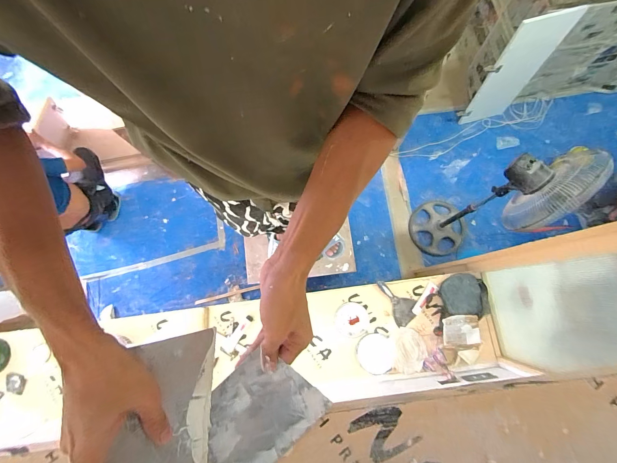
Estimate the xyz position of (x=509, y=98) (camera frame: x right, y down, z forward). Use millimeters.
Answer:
(1497, -989, 2223)

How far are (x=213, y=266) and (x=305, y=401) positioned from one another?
7.024 ft

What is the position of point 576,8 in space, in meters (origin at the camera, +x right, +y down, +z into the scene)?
(1.472, -1.226, 1.642)

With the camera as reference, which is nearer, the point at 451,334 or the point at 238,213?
the point at 238,213

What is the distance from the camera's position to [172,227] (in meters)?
2.417

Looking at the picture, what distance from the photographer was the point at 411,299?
1.393 metres

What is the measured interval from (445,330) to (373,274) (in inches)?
39.06

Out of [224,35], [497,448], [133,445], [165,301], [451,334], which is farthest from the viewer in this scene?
[165,301]

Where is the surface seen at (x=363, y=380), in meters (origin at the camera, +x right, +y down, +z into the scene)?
(0.237, 0.638, 1.283)

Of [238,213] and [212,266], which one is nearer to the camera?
[238,213]

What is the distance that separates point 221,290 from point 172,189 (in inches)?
37.91

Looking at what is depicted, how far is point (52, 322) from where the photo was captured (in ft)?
0.809

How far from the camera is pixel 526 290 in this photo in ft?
4.652

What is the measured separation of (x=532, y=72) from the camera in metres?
2.094

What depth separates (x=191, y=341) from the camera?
32.6 centimetres

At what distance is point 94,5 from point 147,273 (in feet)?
7.726

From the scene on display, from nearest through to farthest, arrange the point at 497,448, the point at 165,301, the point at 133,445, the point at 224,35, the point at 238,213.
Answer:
the point at 224,35 < the point at 133,445 < the point at 497,448 < the point at 238,213 < the point at 165,301

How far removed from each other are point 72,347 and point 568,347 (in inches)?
64.56

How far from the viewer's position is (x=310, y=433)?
32.2 cm

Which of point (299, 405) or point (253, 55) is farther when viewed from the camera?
point (299, 405)

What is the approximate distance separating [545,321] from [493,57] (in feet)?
5.554

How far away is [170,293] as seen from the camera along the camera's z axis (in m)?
2.216

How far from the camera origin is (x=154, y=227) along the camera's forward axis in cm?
239.6
